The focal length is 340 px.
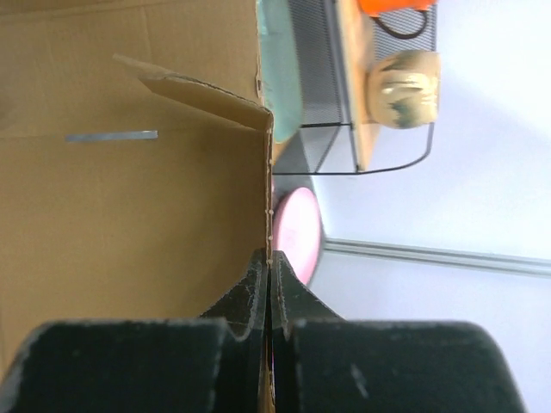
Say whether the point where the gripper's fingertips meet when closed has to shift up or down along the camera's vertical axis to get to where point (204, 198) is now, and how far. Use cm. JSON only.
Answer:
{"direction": "up", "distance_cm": 2.6}

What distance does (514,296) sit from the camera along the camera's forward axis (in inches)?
26.80

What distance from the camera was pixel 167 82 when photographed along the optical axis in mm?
164

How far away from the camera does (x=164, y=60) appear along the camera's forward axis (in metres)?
0.169

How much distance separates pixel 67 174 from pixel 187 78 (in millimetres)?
94

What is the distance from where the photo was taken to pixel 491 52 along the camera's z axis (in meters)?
0.502

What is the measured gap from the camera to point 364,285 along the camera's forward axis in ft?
2.607

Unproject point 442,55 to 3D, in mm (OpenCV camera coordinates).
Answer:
(268, -241, 529)

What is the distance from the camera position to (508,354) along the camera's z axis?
604mm

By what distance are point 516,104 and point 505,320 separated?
40.8 centimetres

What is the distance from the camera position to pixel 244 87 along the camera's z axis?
0.162 metres

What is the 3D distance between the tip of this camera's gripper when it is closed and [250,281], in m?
0.048

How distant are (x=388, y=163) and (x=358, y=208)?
0.490ft

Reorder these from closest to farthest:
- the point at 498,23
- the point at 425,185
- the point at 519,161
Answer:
1. the point at 498,23
2. the point at 519,161
3. the point at 425,185

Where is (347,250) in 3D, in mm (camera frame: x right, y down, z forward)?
(192, 114, 883)

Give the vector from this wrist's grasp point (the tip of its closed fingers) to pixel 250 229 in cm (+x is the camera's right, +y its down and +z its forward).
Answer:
(-1.1, -0.9, 3.2)

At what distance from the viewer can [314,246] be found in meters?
0.720

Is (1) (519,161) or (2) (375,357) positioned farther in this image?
(1) (519,161)

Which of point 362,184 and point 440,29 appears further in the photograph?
point 362,184

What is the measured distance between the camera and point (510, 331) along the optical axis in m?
0.632

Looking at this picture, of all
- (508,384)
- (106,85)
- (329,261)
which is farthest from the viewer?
(329,261)

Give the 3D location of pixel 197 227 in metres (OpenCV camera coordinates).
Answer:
(-0.043, 0.011, 0.189)

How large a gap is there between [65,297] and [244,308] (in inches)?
6.43

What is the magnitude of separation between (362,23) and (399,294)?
22.43 inches

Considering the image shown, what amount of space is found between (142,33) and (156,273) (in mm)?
128

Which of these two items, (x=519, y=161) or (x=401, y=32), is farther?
(x=519, y=161)

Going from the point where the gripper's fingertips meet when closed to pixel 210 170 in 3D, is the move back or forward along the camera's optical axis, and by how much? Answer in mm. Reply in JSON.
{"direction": "forward", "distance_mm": 36}
